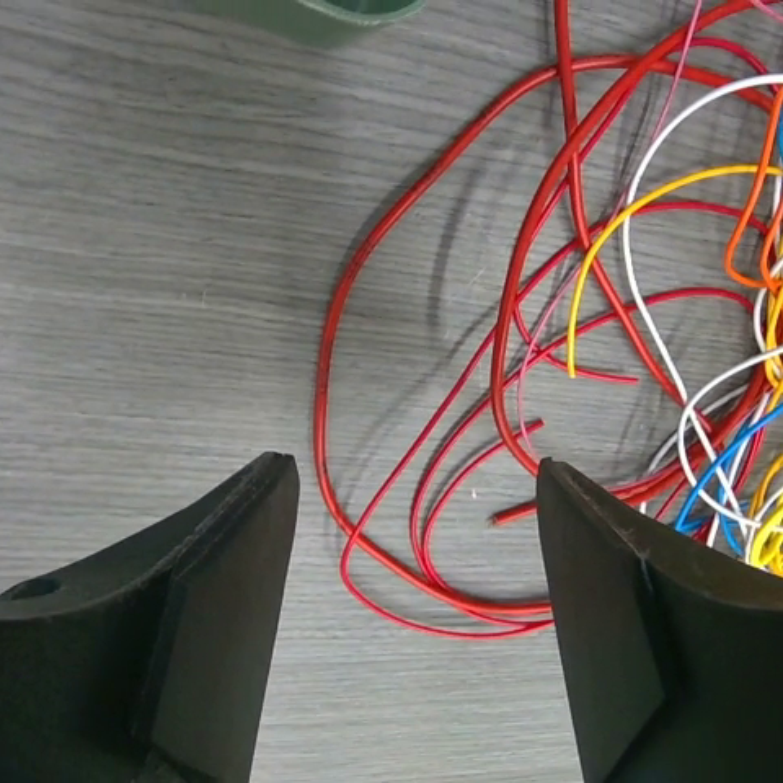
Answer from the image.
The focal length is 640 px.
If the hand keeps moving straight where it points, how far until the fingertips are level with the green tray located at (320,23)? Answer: Roughly 7.4 centimetres
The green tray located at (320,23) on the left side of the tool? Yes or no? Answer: Yes
